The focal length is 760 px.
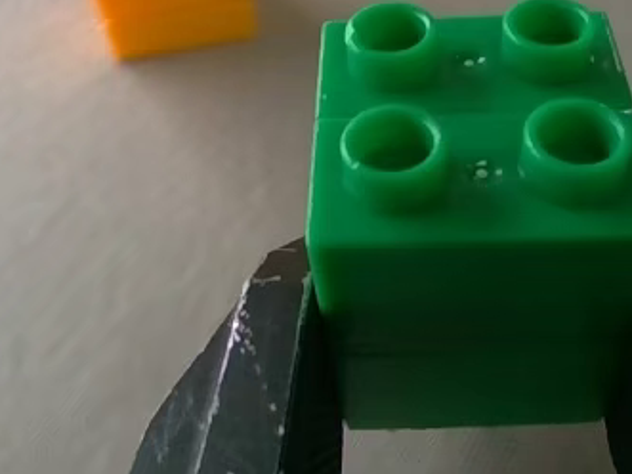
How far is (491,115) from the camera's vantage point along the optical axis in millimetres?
76

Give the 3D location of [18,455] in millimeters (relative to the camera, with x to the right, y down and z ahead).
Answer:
(-41, 30, 109)

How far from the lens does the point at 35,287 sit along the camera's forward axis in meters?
0.13

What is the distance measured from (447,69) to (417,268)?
0.03 m

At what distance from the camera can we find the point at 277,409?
64 millimetres

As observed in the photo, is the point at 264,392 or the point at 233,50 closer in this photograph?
the point at 264,392

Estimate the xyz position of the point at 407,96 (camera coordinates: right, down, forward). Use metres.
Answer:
(0.010, -0.015, 0.079)

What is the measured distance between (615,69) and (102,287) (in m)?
0.09

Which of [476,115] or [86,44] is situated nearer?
[476,115]

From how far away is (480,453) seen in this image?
89 mm

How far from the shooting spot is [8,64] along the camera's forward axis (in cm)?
16.7

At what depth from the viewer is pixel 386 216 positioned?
0.07 m

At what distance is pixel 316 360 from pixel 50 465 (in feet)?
0.17

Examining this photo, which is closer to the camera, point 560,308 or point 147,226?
point 560,308

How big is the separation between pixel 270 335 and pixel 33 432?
2.16 inches

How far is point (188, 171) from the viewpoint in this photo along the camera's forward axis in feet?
0.46

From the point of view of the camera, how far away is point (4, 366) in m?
0.12

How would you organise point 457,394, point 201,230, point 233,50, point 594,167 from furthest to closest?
point 233,50
point 201,230
point 457,394
point 594,167

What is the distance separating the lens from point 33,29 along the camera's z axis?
6.87 inches

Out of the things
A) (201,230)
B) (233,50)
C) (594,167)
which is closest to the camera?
(594,167)

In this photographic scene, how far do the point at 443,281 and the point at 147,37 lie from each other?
4.45 inches

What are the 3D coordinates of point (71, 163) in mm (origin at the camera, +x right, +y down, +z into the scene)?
(-45, -14, 145)

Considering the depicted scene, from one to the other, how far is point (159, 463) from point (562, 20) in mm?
61
